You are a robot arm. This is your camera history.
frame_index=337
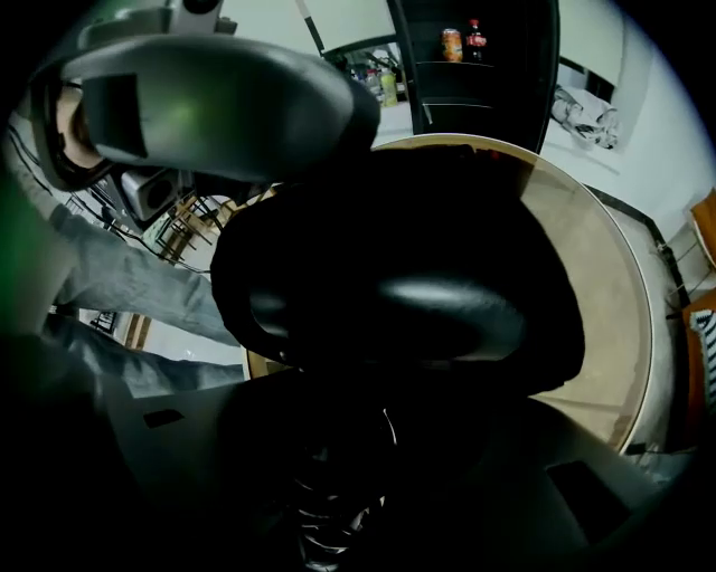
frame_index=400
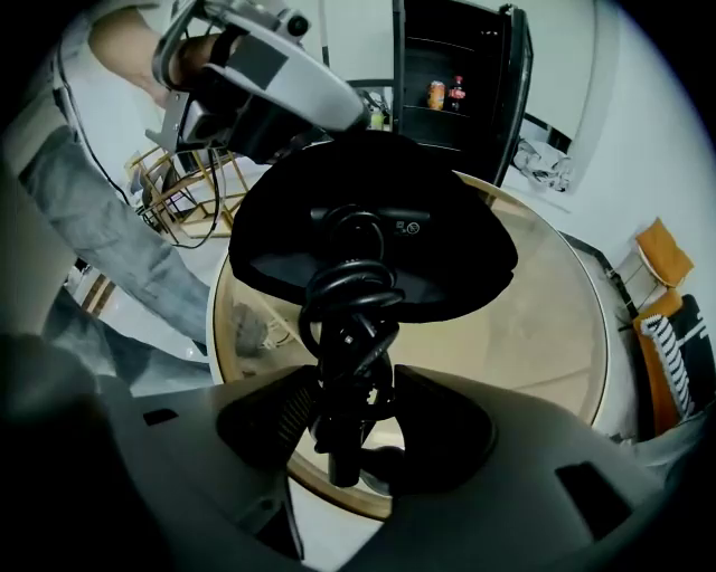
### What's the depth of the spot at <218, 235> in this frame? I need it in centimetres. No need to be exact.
~98 centimeters

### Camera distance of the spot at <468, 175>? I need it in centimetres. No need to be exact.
~34 centimeters

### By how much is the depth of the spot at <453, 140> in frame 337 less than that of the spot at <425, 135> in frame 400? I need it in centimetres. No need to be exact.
34 centimeters

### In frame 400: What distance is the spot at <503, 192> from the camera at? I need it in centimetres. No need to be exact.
~30 centimeters

